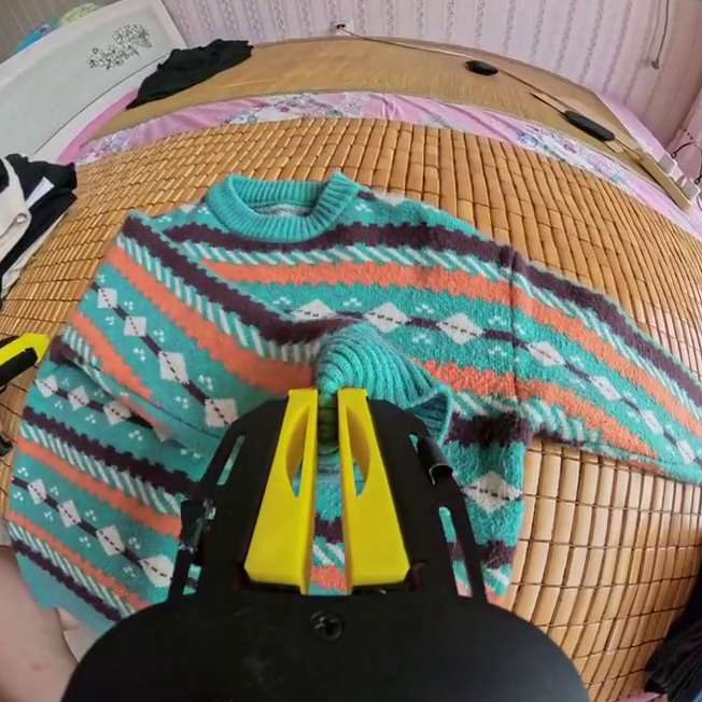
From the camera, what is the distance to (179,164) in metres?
0.505

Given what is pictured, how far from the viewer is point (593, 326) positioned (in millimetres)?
286

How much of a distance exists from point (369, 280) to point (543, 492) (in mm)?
281

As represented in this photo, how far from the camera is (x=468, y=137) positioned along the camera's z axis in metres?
0.497

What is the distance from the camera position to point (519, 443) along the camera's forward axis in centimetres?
21.7

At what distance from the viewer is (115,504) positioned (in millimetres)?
224

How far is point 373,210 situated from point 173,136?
0.637m

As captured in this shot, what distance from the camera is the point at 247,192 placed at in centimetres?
39.6

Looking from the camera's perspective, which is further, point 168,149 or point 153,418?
point 168,149

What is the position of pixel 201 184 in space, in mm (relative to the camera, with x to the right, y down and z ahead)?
(-255, -301, 456)

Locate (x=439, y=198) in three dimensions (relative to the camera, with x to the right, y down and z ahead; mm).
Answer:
(130, -223, 408)

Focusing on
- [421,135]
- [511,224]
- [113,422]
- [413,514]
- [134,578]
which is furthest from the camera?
[421,135]

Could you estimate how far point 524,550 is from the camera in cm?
21.6

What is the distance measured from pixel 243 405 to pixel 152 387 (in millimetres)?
106

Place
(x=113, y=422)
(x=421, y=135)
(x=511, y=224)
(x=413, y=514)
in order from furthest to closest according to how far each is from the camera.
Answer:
(x=421, y=135)
(x=511, y=224)
(x=113, y=422)
(x=413, y=514)

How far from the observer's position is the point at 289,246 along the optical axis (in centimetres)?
35.7

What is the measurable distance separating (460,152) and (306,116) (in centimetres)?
33.3

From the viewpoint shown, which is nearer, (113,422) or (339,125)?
(113,422)

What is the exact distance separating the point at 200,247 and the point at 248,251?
2.83 inches

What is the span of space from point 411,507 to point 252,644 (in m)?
0.048

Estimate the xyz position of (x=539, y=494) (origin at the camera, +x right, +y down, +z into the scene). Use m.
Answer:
(0.185, 0.131, 0.237)

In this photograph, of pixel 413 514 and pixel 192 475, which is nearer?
pixel 413 514

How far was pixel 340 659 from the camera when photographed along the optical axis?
0.033 metres
